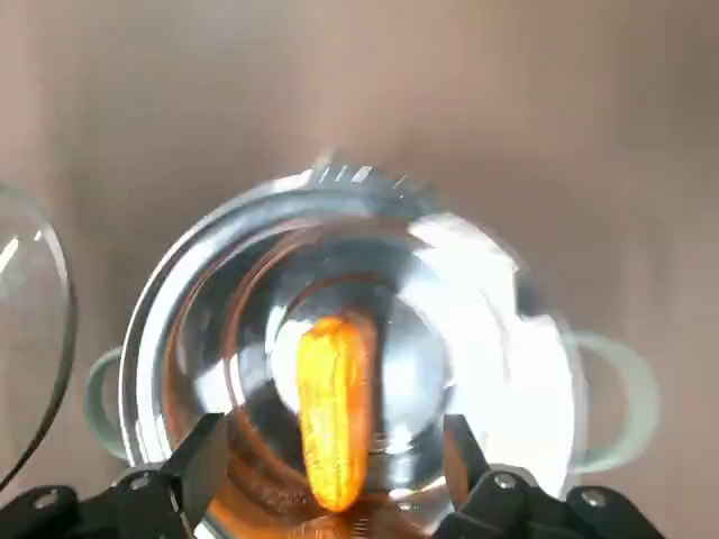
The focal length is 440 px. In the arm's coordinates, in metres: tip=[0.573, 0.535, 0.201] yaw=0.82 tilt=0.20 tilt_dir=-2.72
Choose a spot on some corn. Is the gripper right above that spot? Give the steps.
Corn: at (333, 411)
Where the gripper would land: (391, 336)
Gap right in the image ≈ -0.030 m
Gap up in the image ≈ -0.037 m
Image right, in the arm's axes = (cos(yaw), sin(yaw)) = (cos(0.82), sin(0.82)) = (0.682, 0.731)
Image up, in the arm's axes = (-sin(yaw), cos(yaw)) = (-0.731, 0.682)
Move = gap right · image right + gap up · image up = -0.030 · (0.682, 0.731) + (-0.037) · (-0.731, 0.682) = (0.007, -0.047) m
New position = tip + move = (0.573, 0.535) + (0.007, -0.047) = (0.580, 0.488) m
Length of the move = √(0.007² + (-0.047)²) = 0.048 m
Lined up (within 0.02 m)? 0.048 ≥ 0.02, so no
